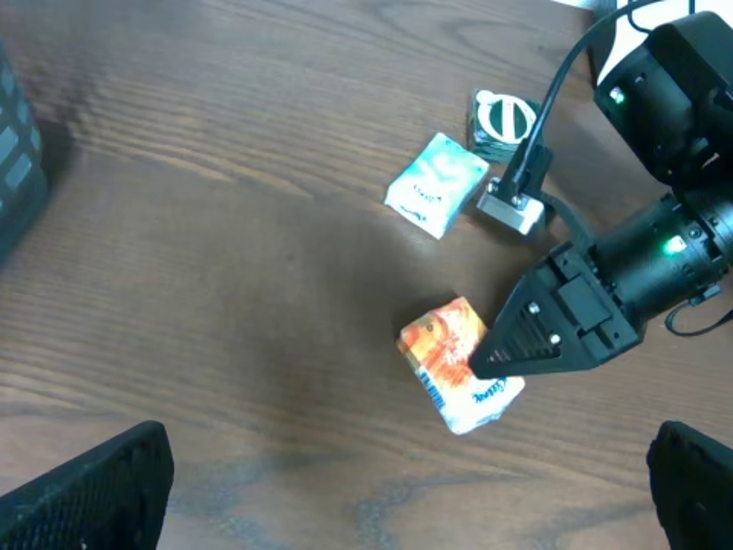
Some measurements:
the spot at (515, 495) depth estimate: 30.7 cm
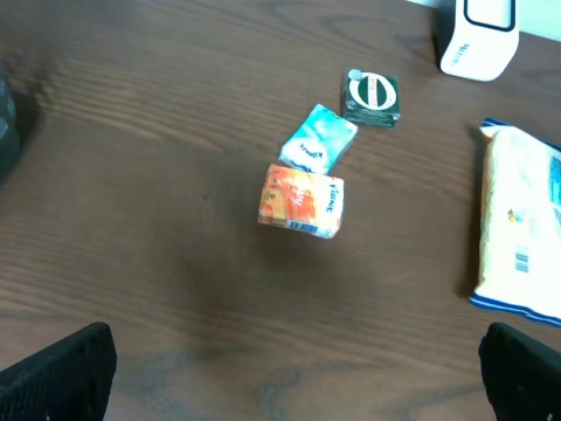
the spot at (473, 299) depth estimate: 34.8 cm
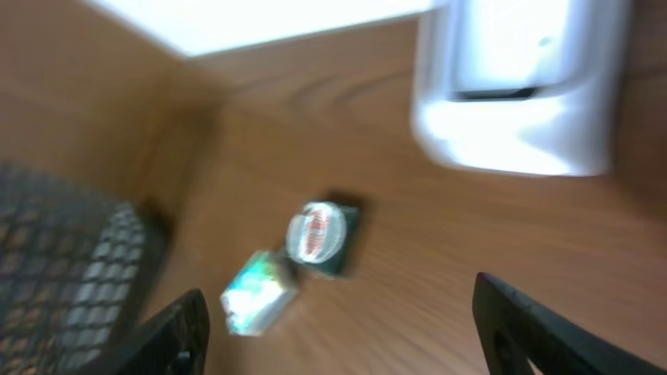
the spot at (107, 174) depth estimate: 75.3 cm
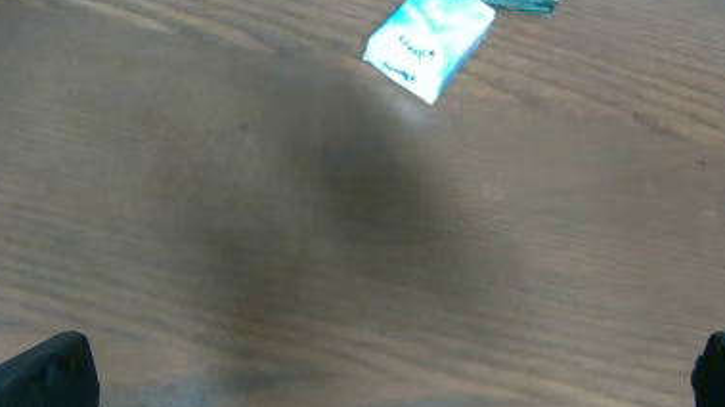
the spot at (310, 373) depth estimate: 31.5 cm
